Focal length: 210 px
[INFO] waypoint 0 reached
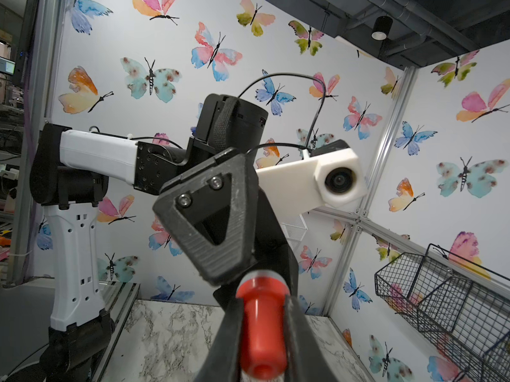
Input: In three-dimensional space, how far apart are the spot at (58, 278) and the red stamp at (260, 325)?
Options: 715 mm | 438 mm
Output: 438 mm
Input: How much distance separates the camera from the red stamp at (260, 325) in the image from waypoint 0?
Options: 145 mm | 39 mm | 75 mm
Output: 75 mm
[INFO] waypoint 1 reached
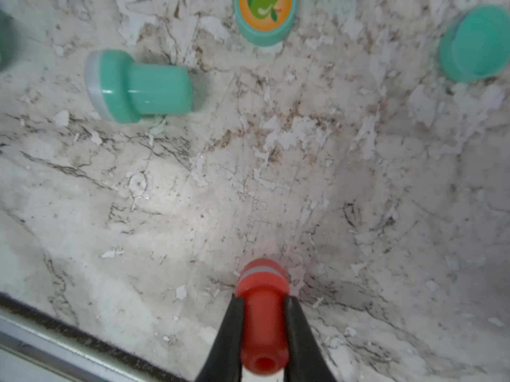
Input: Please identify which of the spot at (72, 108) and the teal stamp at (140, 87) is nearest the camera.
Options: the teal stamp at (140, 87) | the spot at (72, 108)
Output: the teal stamp at (140, 87)
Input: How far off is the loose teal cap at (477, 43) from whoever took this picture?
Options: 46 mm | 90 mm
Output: 90 mm
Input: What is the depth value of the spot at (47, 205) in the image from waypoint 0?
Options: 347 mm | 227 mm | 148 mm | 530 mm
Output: 347 mm
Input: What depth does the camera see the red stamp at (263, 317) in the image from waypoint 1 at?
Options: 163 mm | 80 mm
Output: 80 mm
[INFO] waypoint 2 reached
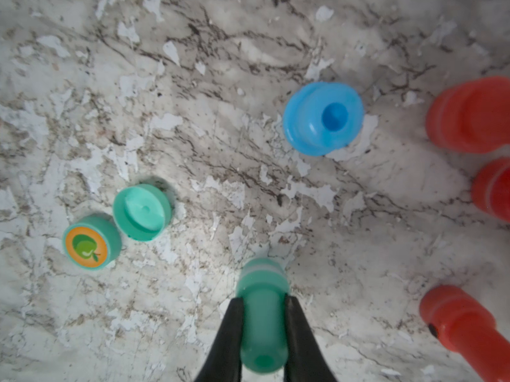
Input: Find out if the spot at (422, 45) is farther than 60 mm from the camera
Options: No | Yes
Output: Yes
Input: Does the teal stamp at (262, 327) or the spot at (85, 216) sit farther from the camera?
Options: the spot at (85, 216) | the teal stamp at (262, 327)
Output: the spot at (85, 216)
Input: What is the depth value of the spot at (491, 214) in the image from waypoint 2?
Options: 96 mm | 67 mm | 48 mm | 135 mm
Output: 96 mm
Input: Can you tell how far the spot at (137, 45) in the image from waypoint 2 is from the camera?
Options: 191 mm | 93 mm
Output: 93 mm
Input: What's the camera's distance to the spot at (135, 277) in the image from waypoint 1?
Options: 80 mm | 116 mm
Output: 116 mm
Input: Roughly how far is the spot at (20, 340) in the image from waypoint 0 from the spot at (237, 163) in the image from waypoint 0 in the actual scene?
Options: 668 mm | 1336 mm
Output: 668 mm
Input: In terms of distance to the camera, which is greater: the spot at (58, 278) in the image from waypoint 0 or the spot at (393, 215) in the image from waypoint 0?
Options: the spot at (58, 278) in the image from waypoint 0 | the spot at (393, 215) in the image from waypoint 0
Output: the spot at (393, 215) in the image from waypoint 0
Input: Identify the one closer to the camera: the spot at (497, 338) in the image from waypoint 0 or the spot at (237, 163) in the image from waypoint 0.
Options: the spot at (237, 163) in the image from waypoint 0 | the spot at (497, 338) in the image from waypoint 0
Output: the spot at (237, 163) in the image from waypoint 0
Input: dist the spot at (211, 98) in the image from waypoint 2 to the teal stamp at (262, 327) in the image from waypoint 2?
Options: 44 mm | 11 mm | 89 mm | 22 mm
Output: 89 mm
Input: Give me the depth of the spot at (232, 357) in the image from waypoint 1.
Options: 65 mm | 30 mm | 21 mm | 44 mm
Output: 65 mm
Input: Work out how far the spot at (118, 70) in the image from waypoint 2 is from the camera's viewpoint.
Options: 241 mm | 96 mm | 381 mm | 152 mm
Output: 96 mm
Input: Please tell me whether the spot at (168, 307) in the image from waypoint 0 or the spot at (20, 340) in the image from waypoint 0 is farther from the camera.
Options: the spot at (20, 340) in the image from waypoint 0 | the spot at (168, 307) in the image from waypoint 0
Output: the spot at (168, 307) in the image from waypoint 0
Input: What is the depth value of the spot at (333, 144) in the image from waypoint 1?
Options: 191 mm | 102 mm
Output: 102 mm
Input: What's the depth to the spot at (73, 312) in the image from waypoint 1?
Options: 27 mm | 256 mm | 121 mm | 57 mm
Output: 121 mm
